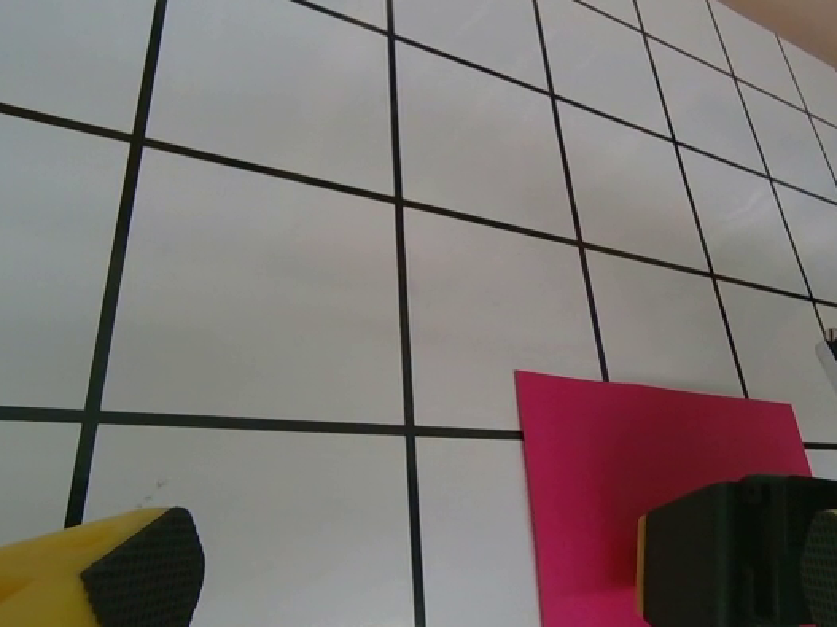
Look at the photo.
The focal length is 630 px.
Prompt: What's the straight-line gap from fingertip to the pink paper sheet seen at 615,449? Reply in plain English.
Response: 19 centimeters in a straight line.

